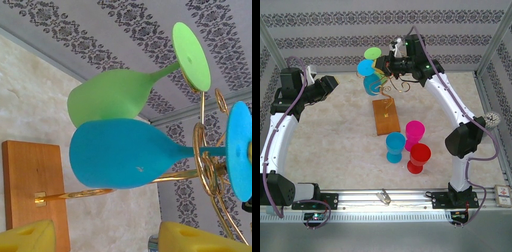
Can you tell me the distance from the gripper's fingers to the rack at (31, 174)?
roughly 14.1 inches

